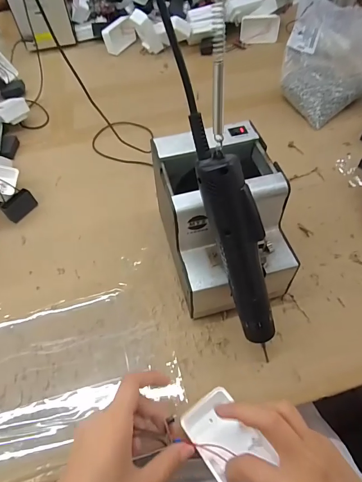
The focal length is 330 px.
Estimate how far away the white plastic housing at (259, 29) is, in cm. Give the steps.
Edges: (240, 29), (279, 29)
Actual size: about 9.5 cm
Size in pixels = 279 - 240 = 39 px
Depth = focal length * actual size / size in pixels = 330 * 9.5 / 39 = 80.4 cm
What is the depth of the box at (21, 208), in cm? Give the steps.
Edges: (5, 215), (32, 194)
Actual size: about 5.3 cm
Size in pixels = sqrt((32 - 5)^2 + (215 - 194)^2) = 34 px
Depth = focal length * actual size / size in pixels = 330 * 5.3 / 34 = 51.4 cm
